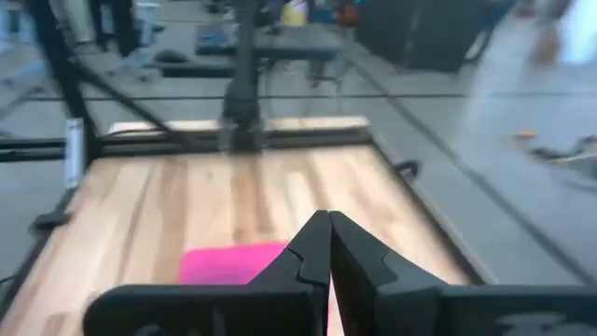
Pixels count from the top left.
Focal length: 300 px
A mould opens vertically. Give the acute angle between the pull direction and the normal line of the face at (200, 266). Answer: 2°.
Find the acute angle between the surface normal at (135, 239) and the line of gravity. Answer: 0°.
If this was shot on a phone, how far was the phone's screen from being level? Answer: 55°.
